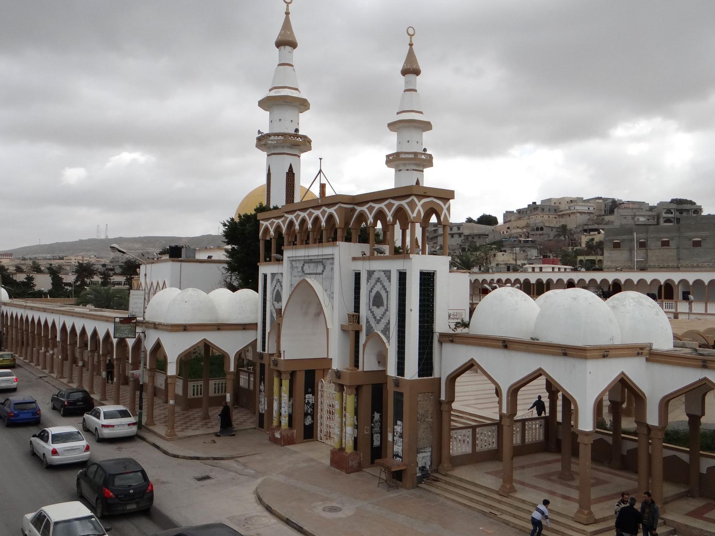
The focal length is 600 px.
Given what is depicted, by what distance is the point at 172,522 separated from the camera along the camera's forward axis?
12.6 meters

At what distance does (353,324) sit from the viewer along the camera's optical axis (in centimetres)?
1660

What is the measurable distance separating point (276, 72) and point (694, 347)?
28107 mm

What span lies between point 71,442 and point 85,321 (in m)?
12.3

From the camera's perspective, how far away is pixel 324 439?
775 inches

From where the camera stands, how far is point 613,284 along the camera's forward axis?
45541mm

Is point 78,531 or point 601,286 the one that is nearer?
point 78,531

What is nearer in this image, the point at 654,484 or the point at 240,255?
the point at 654,484

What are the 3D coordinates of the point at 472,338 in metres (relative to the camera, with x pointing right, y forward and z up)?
(2.80, 14.75, -1.72)

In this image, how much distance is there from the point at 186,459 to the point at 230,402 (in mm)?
3165

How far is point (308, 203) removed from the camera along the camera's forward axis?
18.5 meters

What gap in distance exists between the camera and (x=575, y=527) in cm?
1198

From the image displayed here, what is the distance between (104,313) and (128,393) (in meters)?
4.91

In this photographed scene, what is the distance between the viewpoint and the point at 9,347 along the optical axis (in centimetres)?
4337

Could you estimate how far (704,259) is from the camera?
4868cm

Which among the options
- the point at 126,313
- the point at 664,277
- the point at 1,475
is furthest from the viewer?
the point at 664,277

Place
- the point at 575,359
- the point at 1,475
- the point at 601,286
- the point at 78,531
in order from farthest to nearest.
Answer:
the point at 601,286
the point at 1,475
the point at 575,359
the point at 78,531

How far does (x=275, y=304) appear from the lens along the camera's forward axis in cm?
2030

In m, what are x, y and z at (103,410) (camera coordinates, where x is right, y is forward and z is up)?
(-8.26, 19.41, -4.63)

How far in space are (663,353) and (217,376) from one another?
21676 millimetres

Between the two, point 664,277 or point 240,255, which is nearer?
point 240,255

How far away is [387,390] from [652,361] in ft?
21.3

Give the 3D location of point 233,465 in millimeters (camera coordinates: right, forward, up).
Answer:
(-3521, 17050, -5625)
